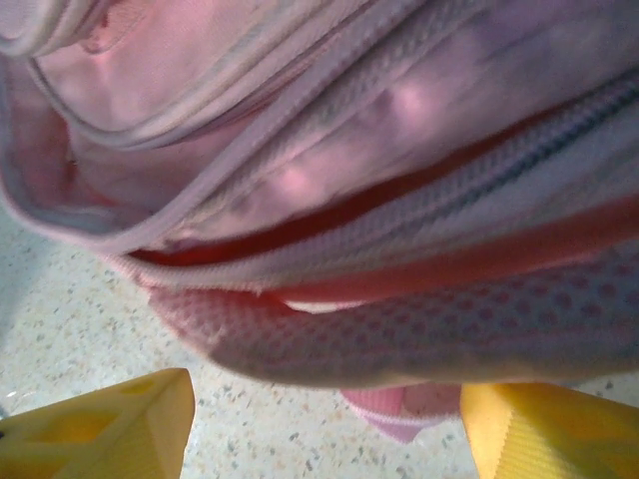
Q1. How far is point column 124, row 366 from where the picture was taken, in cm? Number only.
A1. 19.8

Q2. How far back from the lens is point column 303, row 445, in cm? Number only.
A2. 14.8

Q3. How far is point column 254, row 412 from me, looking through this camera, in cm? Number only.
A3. 15.9

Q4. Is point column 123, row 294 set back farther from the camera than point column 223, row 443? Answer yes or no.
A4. yes

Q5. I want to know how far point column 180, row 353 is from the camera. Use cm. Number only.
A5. 17.8

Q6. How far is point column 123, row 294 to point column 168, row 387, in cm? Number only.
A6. 13.2

